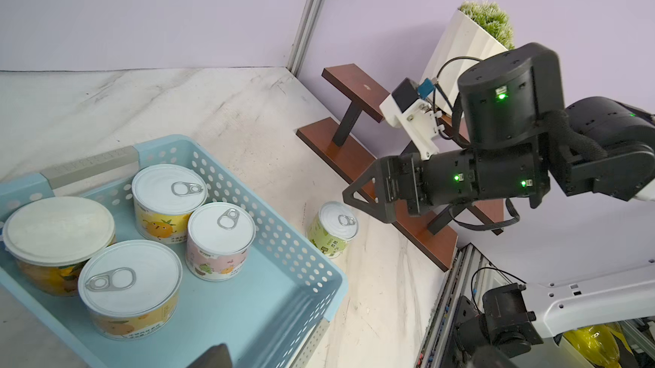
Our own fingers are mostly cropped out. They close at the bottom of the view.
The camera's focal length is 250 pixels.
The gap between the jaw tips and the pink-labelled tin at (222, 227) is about 27.8 centimeters.
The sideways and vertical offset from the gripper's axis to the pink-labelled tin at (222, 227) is 16.5 centimeters to the left and 6.5 centimeters down.
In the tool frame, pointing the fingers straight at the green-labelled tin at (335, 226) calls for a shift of 3.3 centimeters to the left and 11.3 centimeters down.
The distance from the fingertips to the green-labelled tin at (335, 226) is 32.8 centimeters.
